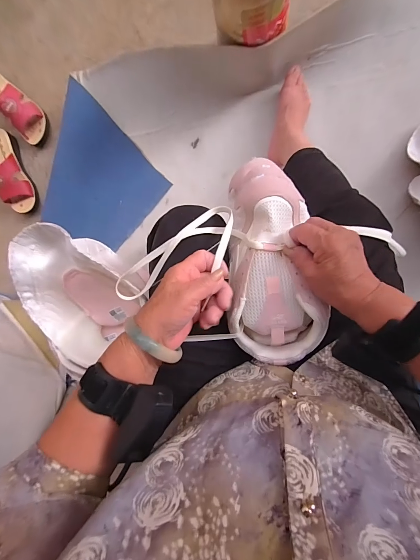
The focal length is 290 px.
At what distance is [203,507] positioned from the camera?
0.587 feet

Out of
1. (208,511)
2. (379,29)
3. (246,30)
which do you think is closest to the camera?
(208,511)

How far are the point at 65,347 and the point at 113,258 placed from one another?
0.504ft

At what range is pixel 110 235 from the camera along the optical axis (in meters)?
0.801

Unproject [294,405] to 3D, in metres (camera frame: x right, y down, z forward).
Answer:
(0.066, 0.098, 0.217)

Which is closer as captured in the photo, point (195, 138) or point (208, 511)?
point (208, 511)

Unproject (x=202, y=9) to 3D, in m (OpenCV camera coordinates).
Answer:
(-0.015, -0.645, 0.729)

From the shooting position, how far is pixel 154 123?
2.480 ft

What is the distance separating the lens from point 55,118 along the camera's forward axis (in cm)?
82.1

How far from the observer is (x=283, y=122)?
63.7cm

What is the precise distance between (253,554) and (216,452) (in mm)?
62

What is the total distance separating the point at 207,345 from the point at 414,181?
620 millimetres

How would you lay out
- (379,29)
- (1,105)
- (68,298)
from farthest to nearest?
(1,105) → (379,29) → (68,298)

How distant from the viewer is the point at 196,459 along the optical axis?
208 millimetres

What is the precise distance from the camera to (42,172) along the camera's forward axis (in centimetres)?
83.9

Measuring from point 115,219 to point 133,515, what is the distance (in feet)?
2.360

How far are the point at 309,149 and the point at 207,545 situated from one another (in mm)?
616

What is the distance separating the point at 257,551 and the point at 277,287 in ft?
0.776

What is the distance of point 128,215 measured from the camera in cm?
79.5

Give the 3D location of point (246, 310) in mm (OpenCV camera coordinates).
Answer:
(45, 37, 341)

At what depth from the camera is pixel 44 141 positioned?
825mm

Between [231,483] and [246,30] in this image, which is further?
[246,30]

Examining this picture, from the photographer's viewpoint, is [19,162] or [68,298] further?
[19,162]
